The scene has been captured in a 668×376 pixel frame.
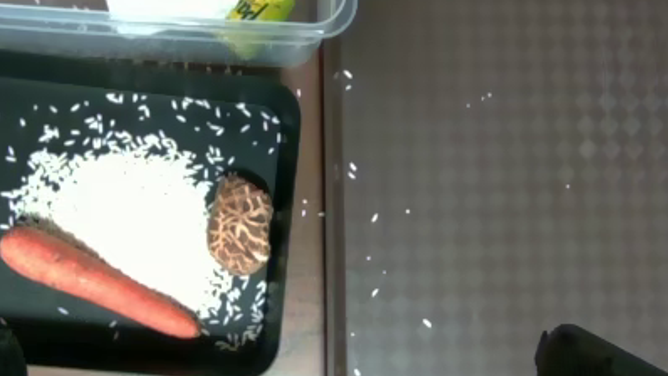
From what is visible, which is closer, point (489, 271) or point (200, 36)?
point (200, 36)

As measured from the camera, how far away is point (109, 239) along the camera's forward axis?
348 mm

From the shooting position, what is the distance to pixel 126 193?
1.158 feet

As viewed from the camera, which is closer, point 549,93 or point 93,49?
point 93,49

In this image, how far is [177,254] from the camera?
0.355 meters

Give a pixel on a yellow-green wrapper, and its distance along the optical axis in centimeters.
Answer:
(262, 0), 37.2 centimeters

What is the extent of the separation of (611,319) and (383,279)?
6.48 inches

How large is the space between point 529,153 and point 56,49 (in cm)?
33.1

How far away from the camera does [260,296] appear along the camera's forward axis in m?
0.364

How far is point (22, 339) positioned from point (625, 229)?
420mm

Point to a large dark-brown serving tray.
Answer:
(529, 145)

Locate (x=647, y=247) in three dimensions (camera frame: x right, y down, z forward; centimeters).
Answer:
(22.2, 4.2, 41.1)

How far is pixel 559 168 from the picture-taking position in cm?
40.5

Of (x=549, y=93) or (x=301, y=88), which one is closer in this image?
(x=301, y=88)

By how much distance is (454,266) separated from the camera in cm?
38.8

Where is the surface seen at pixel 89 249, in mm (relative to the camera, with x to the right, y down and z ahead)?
(-160, 40, 345)

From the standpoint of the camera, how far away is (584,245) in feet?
1.325

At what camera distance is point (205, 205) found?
0.361 meters

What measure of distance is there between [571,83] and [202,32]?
272 mm
